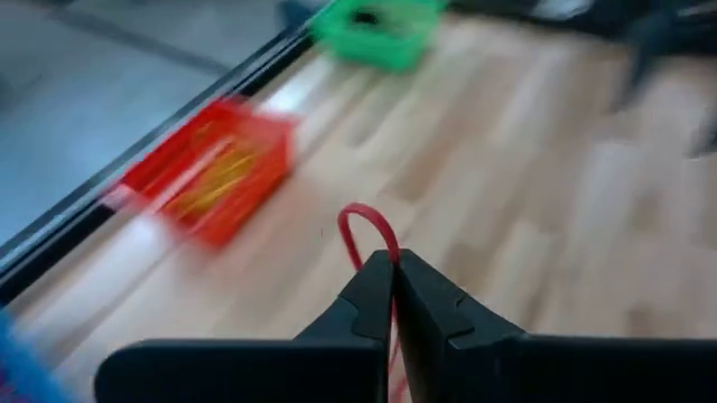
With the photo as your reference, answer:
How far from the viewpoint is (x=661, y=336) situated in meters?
0.264

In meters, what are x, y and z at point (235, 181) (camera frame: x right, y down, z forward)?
(-0.127, -0.023, 0.370)

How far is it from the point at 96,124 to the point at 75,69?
0.705 metres

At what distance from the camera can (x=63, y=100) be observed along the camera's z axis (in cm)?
211.9

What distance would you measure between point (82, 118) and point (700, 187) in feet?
8.334

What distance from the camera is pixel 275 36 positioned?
2.379m

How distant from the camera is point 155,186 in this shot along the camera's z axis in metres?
0.361

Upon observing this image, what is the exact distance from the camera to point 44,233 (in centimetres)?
34.8

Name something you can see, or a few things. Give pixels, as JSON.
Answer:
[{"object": "red rubber band", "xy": [370, 228]}]

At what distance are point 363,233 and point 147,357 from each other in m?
0.309

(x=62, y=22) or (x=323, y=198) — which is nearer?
(x=323, y=198)

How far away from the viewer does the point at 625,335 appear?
10.51 inches

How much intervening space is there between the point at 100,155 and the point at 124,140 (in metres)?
0.132

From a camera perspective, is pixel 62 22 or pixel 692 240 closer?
pixel 692 240

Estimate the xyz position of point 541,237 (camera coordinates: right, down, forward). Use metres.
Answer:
(0.162, 0.030, 0.323)

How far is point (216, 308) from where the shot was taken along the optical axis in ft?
1.009

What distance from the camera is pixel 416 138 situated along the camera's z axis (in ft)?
1.365

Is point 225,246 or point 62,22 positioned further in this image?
point 62,22
